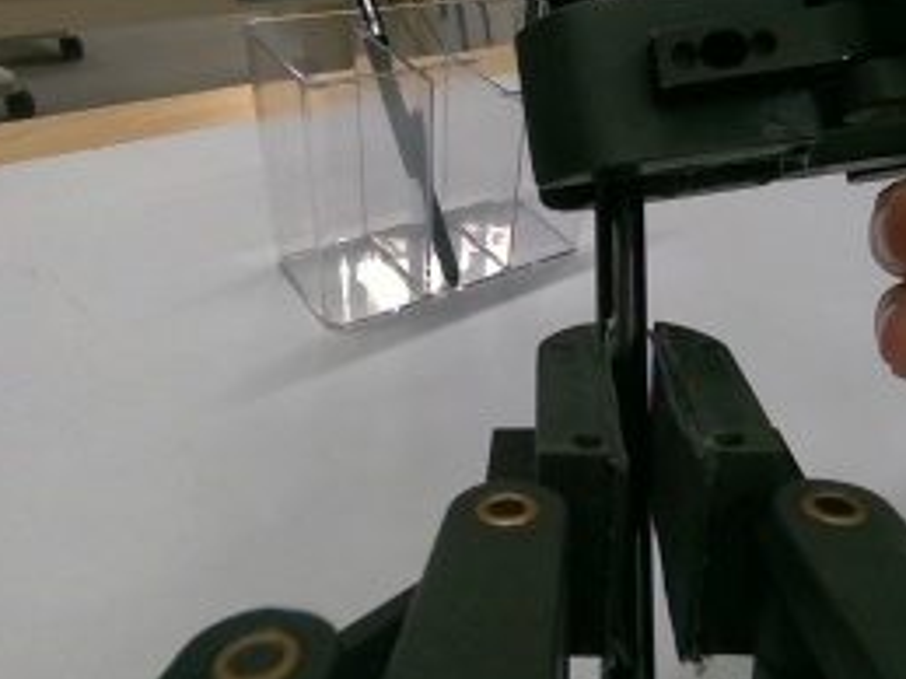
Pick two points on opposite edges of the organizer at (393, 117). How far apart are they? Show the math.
True size ≈ 11.7 cm
Edges: (391, 8), (439, 298)
Size in the image = √((439 − 391)² + (298 − 8)²) = 294 px
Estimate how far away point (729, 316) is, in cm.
34.1
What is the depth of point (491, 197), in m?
0.31
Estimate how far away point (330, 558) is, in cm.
22.5
